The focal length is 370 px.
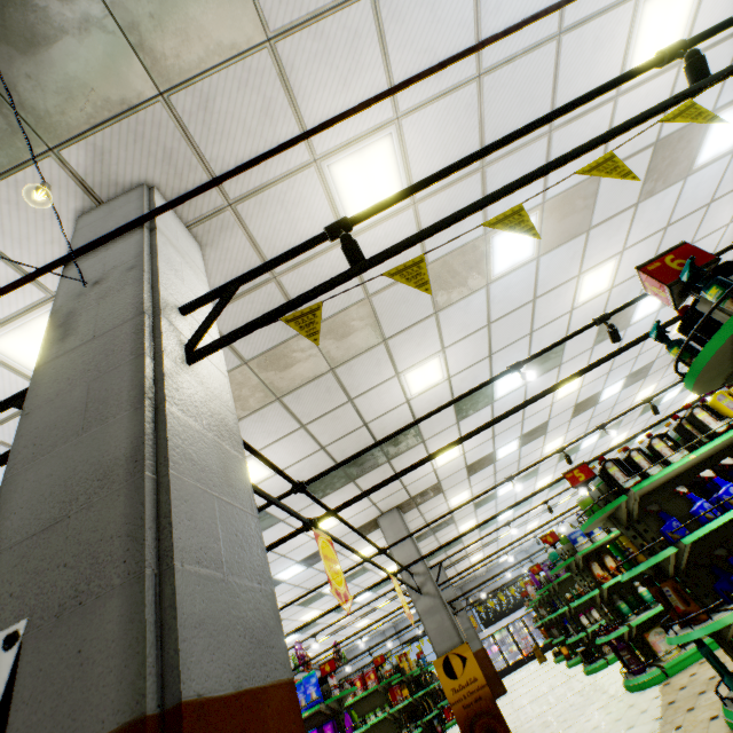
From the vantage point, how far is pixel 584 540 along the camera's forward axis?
277 inches

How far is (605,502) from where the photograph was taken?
415 cm

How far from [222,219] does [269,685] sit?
3.46 metres

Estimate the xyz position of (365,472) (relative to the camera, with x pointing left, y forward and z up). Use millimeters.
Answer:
(13, 8062, -2331)

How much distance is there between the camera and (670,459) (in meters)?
4.39

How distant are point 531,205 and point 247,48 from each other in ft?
12.2

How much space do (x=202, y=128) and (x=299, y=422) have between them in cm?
412

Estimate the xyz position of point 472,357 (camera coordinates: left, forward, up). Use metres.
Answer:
(-1.93, 6.68, 0.16)

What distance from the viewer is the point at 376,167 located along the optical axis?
12.1ft

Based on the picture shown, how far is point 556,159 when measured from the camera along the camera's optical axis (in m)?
1.93

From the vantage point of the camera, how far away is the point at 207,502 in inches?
53.9

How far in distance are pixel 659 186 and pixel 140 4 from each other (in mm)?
6705

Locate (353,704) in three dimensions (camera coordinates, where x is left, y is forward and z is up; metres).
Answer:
(0.36, 10.11, -9.34)

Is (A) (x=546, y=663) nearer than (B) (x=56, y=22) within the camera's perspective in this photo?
No

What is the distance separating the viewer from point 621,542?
424cm

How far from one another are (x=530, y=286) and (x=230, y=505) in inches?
229

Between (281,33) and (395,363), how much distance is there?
4.15 meters

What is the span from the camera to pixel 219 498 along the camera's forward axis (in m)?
1.46

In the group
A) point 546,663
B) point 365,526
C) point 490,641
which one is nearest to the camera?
point 365,526

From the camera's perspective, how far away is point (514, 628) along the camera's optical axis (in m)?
22.6

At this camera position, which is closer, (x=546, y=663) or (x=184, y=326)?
(x=184, y=326)

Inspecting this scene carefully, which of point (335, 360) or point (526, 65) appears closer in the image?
point (526, 65)

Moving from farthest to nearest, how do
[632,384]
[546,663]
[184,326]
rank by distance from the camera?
1. [546,663]
2. [632,384]
3. [184,326]
